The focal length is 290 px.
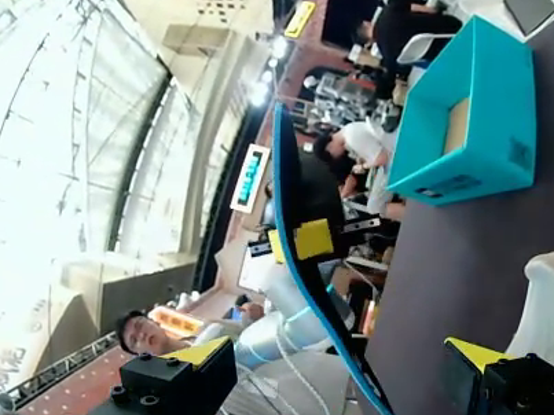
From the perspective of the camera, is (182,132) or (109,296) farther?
(182,132)

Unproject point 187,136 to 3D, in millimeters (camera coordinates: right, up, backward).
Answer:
(-2131, 1656, -6442)

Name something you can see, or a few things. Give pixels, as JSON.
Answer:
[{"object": "insole", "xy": [322, 292]}]

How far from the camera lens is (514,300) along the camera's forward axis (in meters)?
0.289

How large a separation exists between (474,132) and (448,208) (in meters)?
0.315

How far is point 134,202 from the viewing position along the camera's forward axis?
18.827 feet

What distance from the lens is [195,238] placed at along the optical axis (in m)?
7.257

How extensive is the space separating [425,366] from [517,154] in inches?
17.65

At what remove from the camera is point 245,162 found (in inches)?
281.42

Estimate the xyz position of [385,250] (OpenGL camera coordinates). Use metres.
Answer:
(1.045, -0.415, -2.638)

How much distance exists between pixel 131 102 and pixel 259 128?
125.01 inches

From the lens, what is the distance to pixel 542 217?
27.5 cm

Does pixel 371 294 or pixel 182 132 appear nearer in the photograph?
pixel 371 294

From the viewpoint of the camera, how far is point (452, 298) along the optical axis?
0.457m

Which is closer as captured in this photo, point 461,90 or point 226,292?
point 461,90

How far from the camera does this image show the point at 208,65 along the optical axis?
5.874m

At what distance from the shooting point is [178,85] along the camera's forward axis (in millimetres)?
6040

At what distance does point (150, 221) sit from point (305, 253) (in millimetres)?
6705
